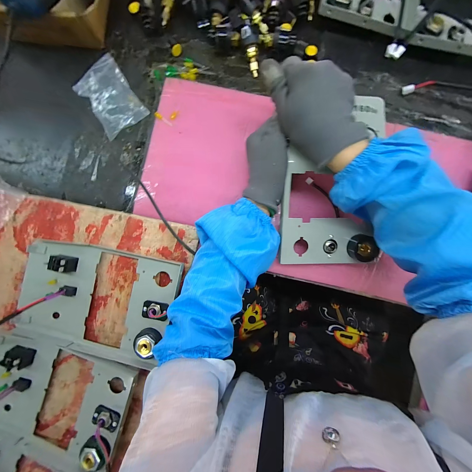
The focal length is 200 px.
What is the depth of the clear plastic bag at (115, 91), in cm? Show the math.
Edge pixels: (94, 63), (137, 123)
Real size ≈ 12.1 cm
Size in the image = sqrt((137 - 94)^2 + (123 - 63)^2) = 74 px
Depth = focal length * real size / size in the image = 200 * 12.1 / 74 = 32.7 cm
